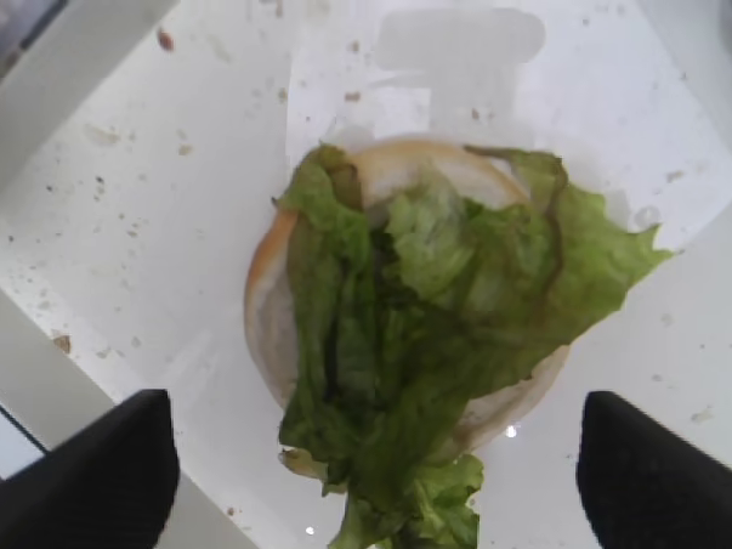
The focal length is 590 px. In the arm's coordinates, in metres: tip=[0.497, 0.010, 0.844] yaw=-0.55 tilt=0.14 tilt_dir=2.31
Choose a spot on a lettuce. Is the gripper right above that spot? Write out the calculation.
Lettuce: pixel (435, 352)
Where the gripper would land: (391, 376)
Error right in the image ≈ 0.010 m
Error up in the image ≈ 0.006 m
Image right, in the arm's axes = (cos(yaw), sin(yaw)) = (cos(-0.55), sin(-0.55)) = (0.853, -0.523)
Image up, in the arm's axes = (-sin(yaw), cos(yaw)) = (0.523, 0.853)
Move = error right * image right + error up * image up = 0.010 * (0.853, -0.523) + 0.006 * (0.523, 0.853) = (0.012, 0.000) m
Target = tip + move = (0.497, 0.010) + (0.012, 0.000) = (0.509, 0.010) m
Distance to move = sqrt(0.012^2 + 0.000^2) = 0.012 m
Lined up (within 0.02 m)? 0.012 < 0.02, so yes
